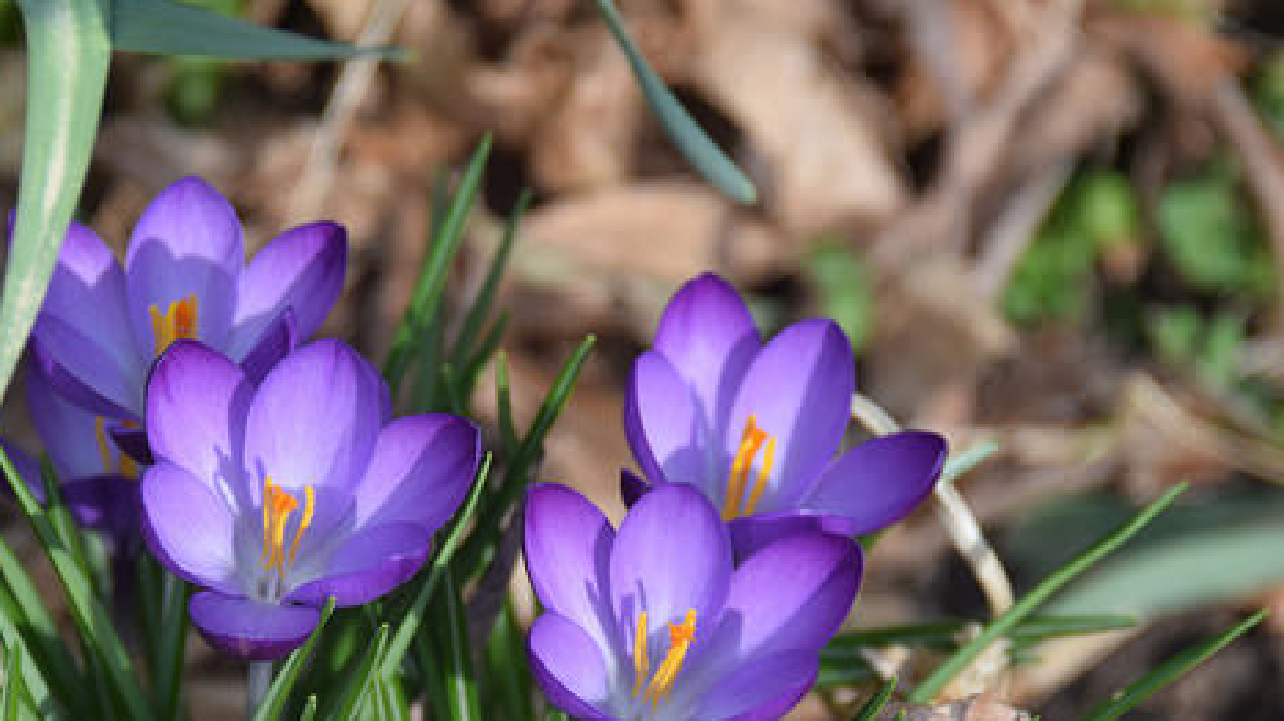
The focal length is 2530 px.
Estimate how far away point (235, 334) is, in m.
0.385
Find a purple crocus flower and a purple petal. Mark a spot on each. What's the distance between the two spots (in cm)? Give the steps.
Purple crocus flower: pixel (292, 488), depth ≈ 36.5 cm
Purple petal: pixel (793, 408), depth ≈ 38.3 cm
Offset across the image ≈ 7.6 cm
Depth offset = 38.3 - 36.5 = 1.8 cm
Distance = √(offset across the image² + depth offset²) = √(7.6² + 1.8²) = 7.8 cm
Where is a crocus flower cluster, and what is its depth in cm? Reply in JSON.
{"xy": [713, 540], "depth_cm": 35.4}
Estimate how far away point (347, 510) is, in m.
0.365
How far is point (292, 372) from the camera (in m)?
0.354
